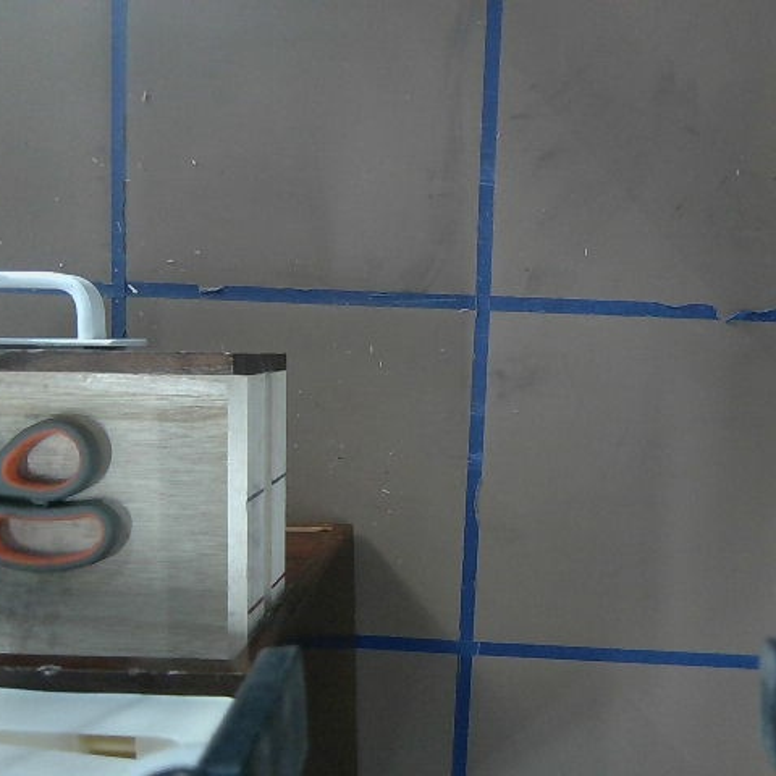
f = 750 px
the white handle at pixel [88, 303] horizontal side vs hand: left
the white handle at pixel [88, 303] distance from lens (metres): 0.493
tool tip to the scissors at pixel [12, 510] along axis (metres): 0.186
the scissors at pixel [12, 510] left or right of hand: left
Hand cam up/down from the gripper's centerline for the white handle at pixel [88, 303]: up
